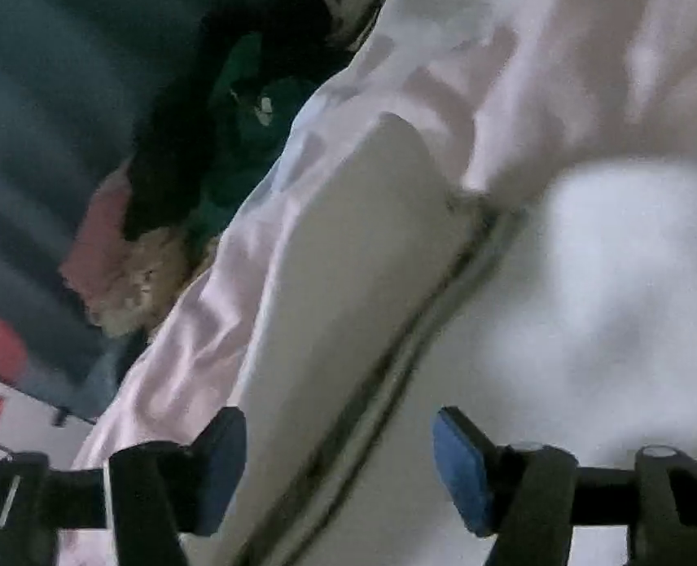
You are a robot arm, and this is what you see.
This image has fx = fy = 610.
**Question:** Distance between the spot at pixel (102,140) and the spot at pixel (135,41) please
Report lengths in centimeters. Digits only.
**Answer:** 23

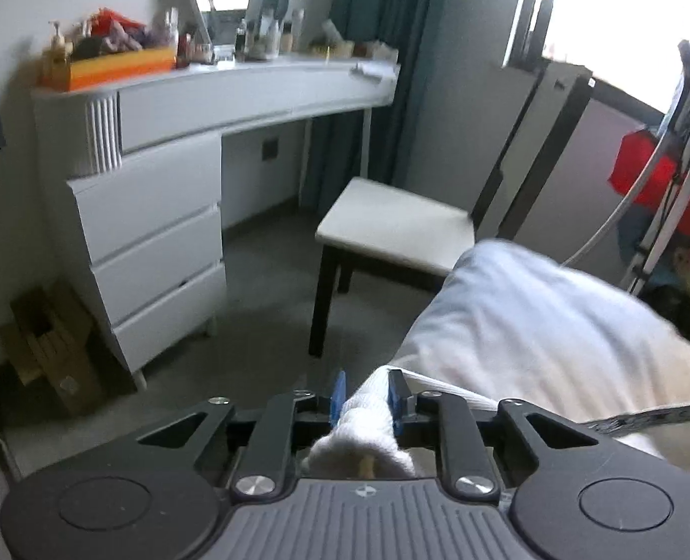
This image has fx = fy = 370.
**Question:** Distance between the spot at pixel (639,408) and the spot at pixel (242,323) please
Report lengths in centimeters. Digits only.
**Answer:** 108

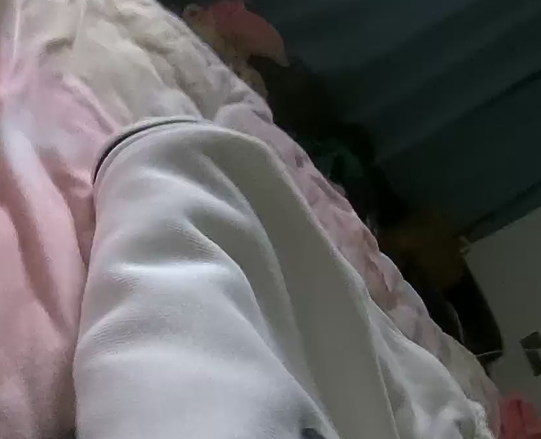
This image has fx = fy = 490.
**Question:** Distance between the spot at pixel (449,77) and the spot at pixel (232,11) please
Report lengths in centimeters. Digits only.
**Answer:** 76

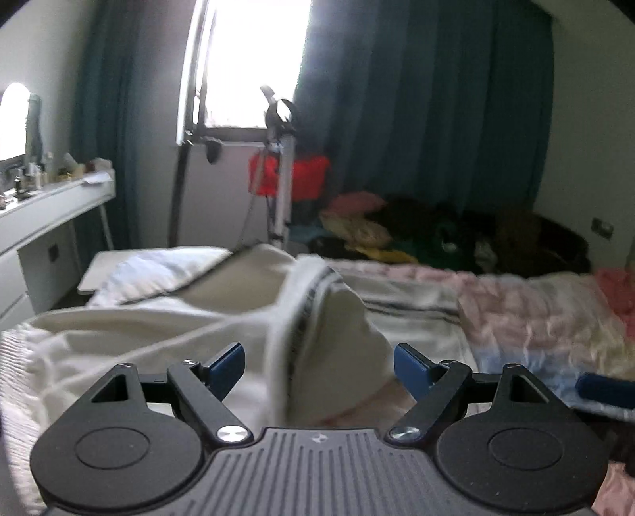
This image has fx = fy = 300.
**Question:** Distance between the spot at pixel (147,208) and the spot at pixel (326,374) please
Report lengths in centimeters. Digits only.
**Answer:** 177

